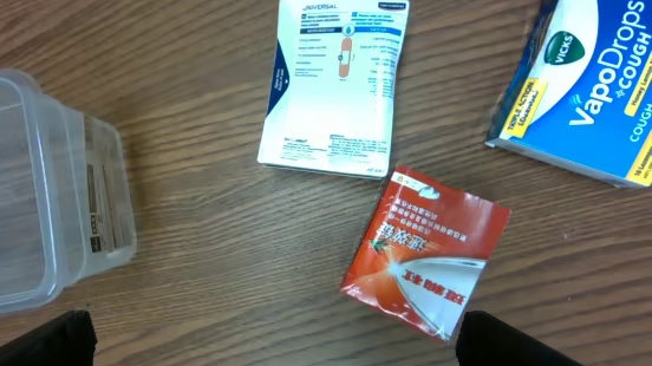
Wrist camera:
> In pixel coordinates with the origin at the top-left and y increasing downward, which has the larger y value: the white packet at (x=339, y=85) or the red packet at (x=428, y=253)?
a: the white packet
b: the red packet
b
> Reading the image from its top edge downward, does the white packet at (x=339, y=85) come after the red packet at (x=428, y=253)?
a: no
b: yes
a
